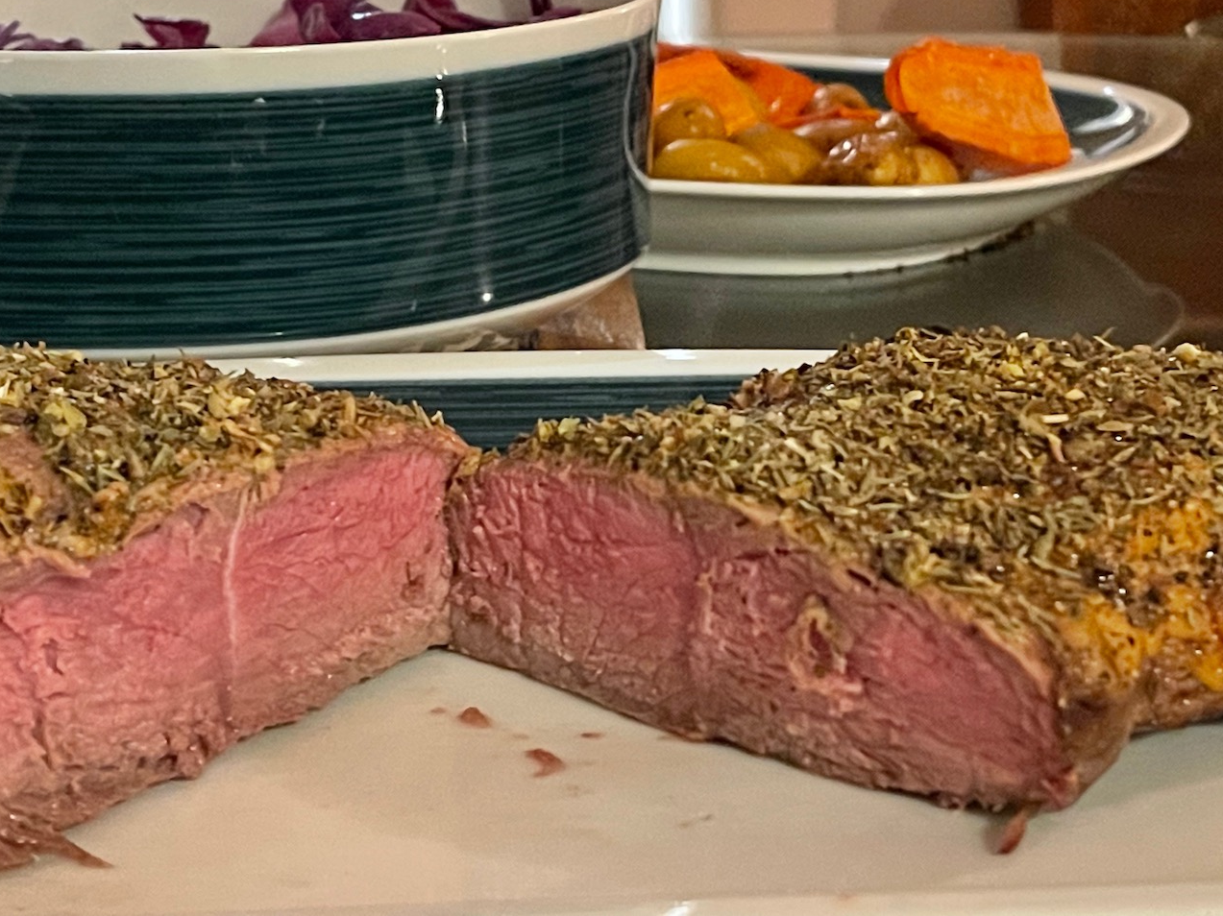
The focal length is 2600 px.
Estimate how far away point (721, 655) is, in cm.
56.7
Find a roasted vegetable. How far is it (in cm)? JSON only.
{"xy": [980, 104], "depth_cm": 84.2}
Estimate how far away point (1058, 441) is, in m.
0.562
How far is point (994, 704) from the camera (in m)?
0.537
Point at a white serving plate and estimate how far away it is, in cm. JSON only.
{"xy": [898, 210], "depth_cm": 78.3}
